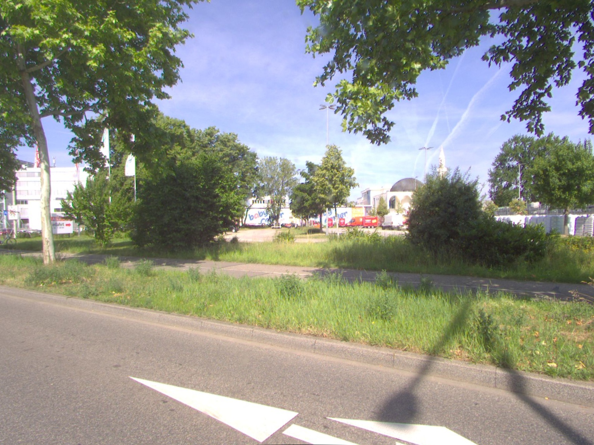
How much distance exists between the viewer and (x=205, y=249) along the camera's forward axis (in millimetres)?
18112

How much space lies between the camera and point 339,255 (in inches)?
577

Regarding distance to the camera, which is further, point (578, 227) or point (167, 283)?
point (578, 227)

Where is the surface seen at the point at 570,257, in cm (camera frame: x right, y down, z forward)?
(811, 100, 1072)

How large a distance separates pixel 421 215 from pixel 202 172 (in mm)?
11014

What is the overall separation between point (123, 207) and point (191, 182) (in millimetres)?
8173

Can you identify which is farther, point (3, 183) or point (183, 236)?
point (3, 183)

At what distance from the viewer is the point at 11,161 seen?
20.1 m

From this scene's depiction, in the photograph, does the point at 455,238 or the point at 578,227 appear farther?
the point at 578,227

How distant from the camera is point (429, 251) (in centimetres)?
1284

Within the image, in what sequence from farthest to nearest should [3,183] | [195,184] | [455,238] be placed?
[3,183], [195,184], [455,238]

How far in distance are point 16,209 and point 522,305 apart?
51.5 m

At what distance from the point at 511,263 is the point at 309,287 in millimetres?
7913

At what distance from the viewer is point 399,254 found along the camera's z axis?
43.9 feet

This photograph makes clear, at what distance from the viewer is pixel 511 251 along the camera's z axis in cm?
1165

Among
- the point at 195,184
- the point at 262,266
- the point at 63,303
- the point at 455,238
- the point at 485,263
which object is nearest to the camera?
the point at 63,303

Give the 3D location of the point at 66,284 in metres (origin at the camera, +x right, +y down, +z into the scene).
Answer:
(-5.94, 1.53, 9.40)

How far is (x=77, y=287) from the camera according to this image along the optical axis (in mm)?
8713

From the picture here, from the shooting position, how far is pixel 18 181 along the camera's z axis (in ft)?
75.0

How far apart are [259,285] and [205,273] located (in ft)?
13.4

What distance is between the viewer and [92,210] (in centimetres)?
2402

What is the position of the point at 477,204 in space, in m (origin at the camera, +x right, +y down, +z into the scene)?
(6.54, -0.64, 13.18)

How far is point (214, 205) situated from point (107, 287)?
11.2 meters
